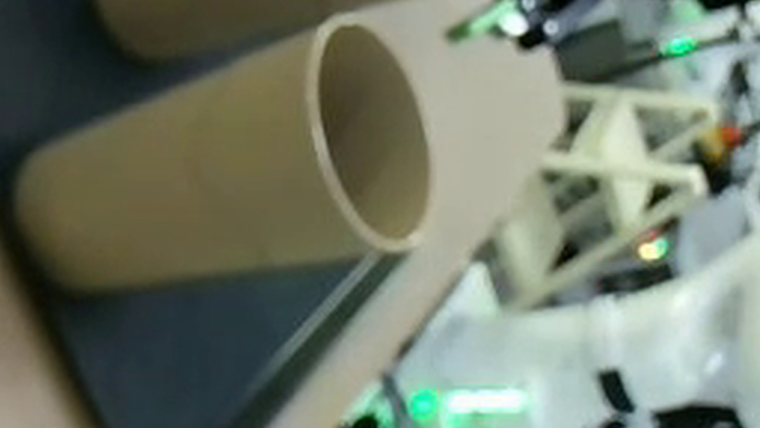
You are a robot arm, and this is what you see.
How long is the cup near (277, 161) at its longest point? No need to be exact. End to end, the cup near (277, 161) spans about 17 cm.
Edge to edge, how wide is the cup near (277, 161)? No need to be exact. From the image, the width of the cup near (277, 161) is estimated at 7 cm.
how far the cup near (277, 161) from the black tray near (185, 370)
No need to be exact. The actual distance between the cup near (277, 161) and the black tray near (185, 370) is close to 19 cm.
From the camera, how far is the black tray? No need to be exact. The camera's distance to the black tray comes out to 51 cm.
